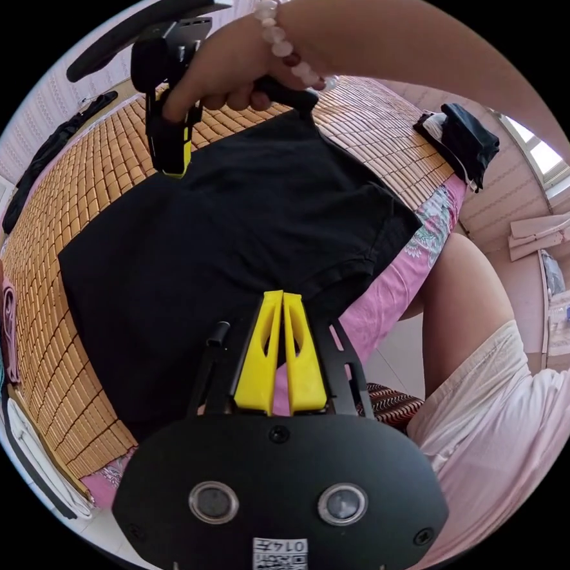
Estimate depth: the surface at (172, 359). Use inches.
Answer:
It's roughly 6.5 in from the lens.
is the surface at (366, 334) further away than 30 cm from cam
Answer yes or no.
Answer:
no
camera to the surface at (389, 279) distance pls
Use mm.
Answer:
About 243 mm from the camera.
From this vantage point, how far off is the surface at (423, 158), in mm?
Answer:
The camera is 357 mm from the surface at (423, 158).
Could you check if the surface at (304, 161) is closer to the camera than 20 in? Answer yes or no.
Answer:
yes
